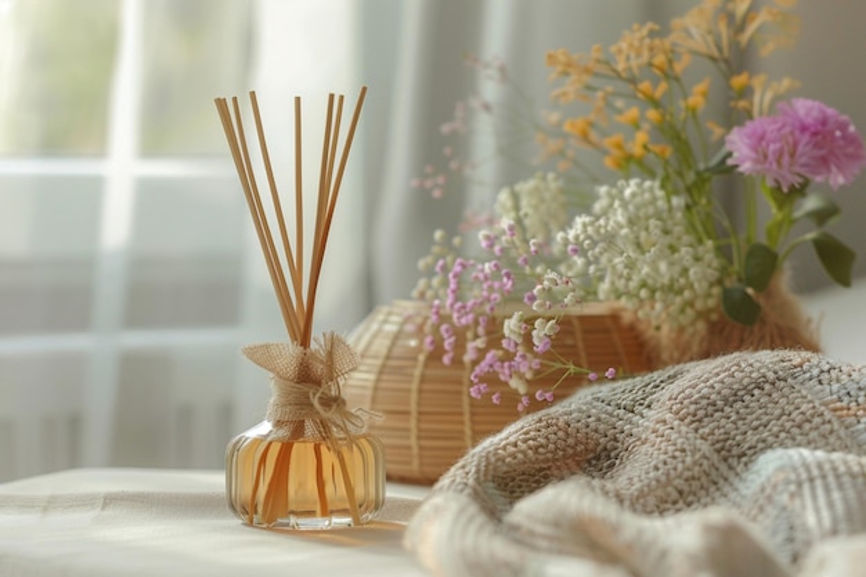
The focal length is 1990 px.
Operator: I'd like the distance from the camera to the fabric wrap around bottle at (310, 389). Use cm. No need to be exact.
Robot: 99 centimetres.
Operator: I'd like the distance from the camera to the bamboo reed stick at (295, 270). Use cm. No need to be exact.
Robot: 101 centimetres.
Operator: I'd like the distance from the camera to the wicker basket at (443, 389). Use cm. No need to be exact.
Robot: 117 centimetres.
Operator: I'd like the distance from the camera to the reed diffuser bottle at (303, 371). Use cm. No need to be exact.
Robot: 99 centimetres.
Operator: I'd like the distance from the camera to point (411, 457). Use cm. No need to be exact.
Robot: 118 centimetres.
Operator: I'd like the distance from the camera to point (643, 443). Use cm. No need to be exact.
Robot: 91 centimetres.
